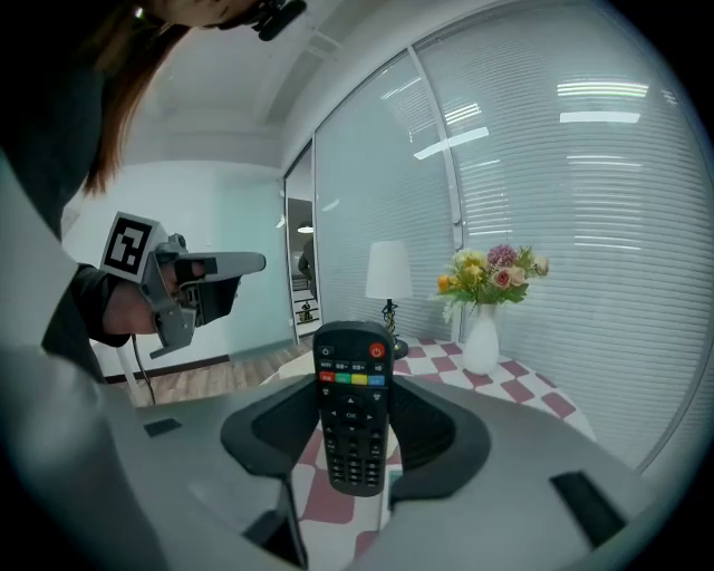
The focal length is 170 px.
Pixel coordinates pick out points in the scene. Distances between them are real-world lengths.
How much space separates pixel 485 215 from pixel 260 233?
7.365 ft

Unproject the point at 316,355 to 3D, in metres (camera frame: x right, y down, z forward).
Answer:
(-0.023, 0.037, 0.093)

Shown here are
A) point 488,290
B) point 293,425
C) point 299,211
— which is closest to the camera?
point 293,425

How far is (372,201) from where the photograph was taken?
86.5cm

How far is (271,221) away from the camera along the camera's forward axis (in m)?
1.988

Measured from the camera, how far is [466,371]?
1.327 feet

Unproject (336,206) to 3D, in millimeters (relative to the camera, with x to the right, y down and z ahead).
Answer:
(-142, -594, 1118)

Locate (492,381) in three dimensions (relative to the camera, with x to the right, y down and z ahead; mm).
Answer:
(356, 240, 338)

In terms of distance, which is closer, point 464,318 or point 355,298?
point 464,318

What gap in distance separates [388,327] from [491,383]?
0.350 m

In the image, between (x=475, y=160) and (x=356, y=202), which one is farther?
(x=356, y=202)

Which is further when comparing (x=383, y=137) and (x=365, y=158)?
(x=365, y=158)

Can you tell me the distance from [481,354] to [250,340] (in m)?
2.326

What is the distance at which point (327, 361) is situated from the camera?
91mm

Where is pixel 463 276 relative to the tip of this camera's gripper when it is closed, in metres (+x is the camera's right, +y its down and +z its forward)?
(0.281, -0.090, 0.281)

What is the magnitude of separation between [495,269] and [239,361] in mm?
2507

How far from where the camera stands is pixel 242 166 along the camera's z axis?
1.647 m

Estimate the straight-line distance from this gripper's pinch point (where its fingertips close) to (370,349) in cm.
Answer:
3.1

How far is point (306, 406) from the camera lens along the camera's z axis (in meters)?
0.078

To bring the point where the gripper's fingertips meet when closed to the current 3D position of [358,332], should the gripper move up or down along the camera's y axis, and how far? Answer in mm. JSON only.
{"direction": "up", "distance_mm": 30}

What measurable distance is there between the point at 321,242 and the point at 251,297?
1258 millimetres

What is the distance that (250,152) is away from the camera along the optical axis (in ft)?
5.513

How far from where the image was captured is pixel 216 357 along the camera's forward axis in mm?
1620

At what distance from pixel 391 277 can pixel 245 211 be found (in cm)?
215.6

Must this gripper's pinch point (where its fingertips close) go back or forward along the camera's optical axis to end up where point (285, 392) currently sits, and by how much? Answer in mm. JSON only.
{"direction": "back", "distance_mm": 37}

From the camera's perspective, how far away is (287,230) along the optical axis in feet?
7.009

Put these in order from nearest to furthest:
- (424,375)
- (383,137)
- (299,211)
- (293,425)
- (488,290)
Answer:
(293,425), (488,290), (424,375), (383,137), (299,211)
